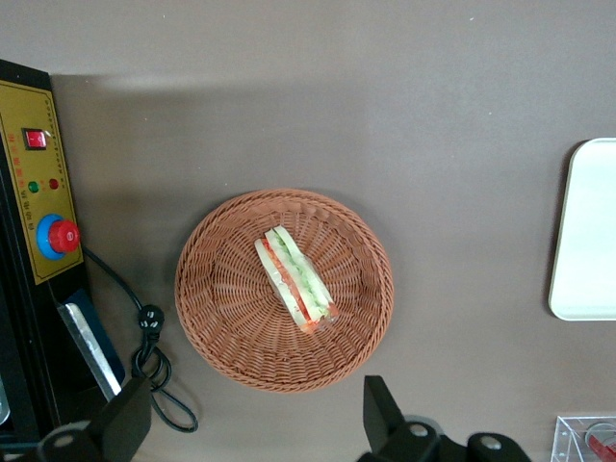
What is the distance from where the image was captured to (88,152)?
508 mm

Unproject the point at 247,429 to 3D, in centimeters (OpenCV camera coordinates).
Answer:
(-10.3, 31.8, 60.9)

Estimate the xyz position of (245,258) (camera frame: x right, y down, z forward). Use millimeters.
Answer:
(-91, 32, 528)

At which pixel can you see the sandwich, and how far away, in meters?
(294, 279), 0.449 meters

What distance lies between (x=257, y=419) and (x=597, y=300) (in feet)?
1.815

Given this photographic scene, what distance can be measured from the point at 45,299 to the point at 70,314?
0.032 metres

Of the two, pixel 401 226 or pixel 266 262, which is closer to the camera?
pixel 266 262

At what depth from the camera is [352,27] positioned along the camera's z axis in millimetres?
472

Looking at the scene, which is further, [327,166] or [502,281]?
[502,281]

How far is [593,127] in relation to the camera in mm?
498

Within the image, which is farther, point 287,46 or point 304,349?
point 304,349

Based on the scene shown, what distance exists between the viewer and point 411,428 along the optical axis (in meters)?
0.107

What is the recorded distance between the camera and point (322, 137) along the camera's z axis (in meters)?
0.503

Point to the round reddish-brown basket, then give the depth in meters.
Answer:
(232, 319), 0.551 meters

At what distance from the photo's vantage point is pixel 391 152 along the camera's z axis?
50.7 centimetres

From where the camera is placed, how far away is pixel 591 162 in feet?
1.662

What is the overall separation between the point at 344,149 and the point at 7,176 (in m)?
0.388

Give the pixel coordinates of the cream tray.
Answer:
[587, 232]

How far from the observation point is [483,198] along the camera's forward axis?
0.521 meters

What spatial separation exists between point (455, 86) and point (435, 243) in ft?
0.703
